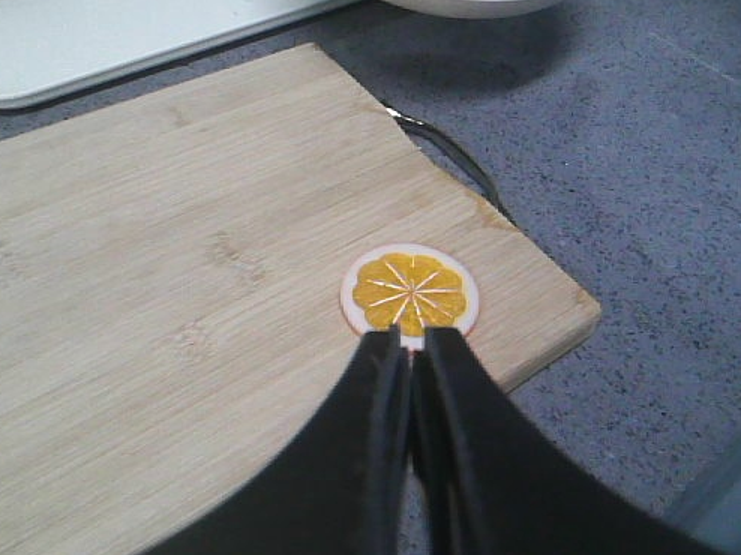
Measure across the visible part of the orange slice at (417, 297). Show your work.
Actual span ≈ 5.8 cm
Opposite edges: (347, 274), (476, 316)
Apparent span = √((476 - 347)² + (316 - 274)²) = 136 px
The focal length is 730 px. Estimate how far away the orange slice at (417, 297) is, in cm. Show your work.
Distance from the camera = focal length × actual span / apparent span = 730 × 5.8 / 136 = 31.1 cm
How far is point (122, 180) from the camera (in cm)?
35.1
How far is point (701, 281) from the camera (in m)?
0.344
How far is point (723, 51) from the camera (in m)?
0.481
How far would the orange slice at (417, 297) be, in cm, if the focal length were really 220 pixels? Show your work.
Distance from the camera = focal length × actual span / apparent span = 220 × 5.8 / 136 = 9.4 cm
